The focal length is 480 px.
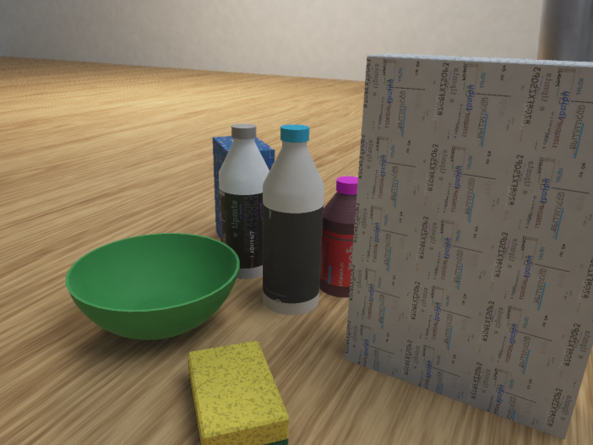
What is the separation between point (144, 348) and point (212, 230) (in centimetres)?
29.7

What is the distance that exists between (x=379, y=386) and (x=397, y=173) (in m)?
0.194

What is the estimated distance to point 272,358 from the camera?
466mm

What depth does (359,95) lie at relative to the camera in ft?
7.692

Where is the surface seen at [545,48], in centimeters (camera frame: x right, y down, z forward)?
(33.2, -23.2, 63.7)

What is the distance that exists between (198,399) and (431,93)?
29.1cm

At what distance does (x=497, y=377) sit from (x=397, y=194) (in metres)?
0.170

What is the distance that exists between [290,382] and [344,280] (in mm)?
163

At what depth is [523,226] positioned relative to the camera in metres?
0.346

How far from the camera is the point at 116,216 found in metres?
0.795

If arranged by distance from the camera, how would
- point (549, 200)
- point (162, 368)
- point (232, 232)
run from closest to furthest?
point (549, 200), point (162, 368), point (232, 232)

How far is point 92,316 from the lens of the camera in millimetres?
439

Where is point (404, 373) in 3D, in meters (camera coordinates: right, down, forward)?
(0.098, 0.137, 0.438)

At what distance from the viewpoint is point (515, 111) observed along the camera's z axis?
32.4cm

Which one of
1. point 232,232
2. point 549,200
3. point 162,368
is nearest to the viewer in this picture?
point 549,200

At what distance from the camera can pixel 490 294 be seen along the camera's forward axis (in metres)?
0.374

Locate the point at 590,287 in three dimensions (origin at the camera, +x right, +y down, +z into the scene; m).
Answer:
(0.205, 0.045, 0.338)

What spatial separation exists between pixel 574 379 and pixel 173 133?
1258mm

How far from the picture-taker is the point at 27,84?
8.177ft

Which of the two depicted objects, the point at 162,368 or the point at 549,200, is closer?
the point at 549,200

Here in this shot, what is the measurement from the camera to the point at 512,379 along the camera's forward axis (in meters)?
0.388
